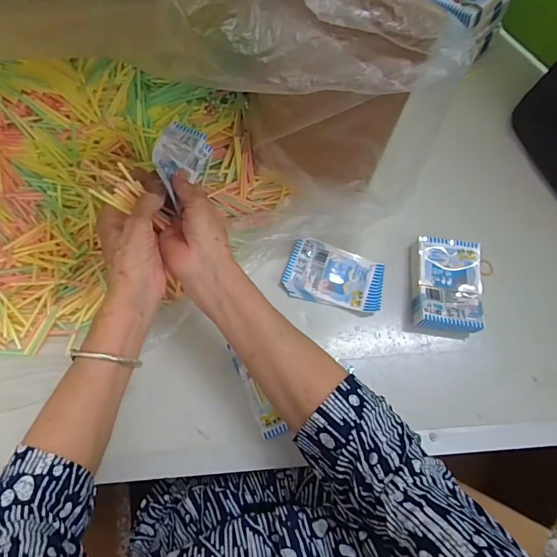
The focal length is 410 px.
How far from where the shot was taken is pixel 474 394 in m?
0.469

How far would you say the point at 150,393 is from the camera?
0.435 meters

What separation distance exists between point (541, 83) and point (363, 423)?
0.518 m

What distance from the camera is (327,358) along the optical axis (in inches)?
13.96

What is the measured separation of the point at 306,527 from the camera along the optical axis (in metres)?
0.345

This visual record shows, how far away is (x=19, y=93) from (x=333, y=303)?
42.8cm

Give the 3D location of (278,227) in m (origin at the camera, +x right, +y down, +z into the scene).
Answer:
(-0.003, -0.060, 0.483)

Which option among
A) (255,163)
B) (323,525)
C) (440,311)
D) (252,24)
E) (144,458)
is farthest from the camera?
(255,163)

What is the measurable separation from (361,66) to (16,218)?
1.275ft

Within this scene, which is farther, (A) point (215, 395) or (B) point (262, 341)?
(A) point (215, 395)

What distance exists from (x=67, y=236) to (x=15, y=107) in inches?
6.20

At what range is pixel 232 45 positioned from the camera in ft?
0.926

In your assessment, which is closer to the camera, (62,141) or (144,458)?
(144,458)

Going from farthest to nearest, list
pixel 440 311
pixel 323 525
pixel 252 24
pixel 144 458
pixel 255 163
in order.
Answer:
1. pixel 255 163
2. pixel 440 311
3. pixel 144 458
4. pixel 323 525
5. pixel 252 24

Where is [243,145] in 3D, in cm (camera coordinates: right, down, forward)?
(-4.7, -16.7, 51.2)

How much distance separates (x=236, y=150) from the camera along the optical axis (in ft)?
1.677

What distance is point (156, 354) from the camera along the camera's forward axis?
44.4 centimetres

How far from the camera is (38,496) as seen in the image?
29.4cm

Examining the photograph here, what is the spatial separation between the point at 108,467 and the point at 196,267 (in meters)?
0.224

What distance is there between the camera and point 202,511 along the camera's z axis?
437mm

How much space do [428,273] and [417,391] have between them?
133 mm

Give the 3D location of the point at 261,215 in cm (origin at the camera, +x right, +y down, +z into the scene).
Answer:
(-2.2, -7.4, 48.3)
